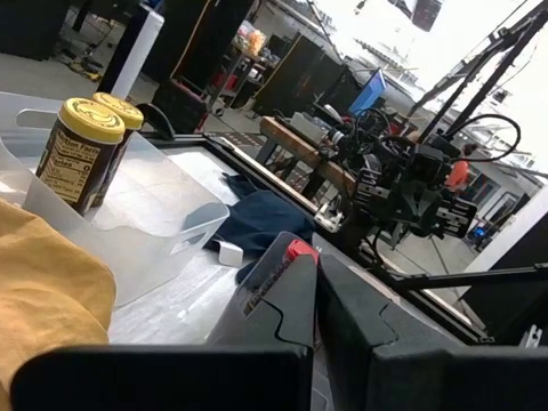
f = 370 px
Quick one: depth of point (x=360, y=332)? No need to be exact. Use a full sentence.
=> Along the camera's viewing axis, point (x=360, y=332) is 6 cm out.
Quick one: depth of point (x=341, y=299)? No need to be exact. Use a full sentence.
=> Along the camera's viewing axis, point (x=341, y=299) is 7 cm out.
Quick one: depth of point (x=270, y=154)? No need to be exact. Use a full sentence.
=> Along the camera's viewing axis, point (x=270, y=154) is 205 cm out.
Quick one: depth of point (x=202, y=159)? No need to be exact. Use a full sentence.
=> Along the camera's viewing axis, point (x=202, y=159) is 74 cm out.
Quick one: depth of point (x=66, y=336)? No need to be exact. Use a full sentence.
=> Along the camera's viewing axis, point (x=66, y=336) is 21 cm out.
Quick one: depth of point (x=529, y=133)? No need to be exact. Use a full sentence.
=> Along the camera's viewing axis, point (x=529, y=133) is 406 cm out.
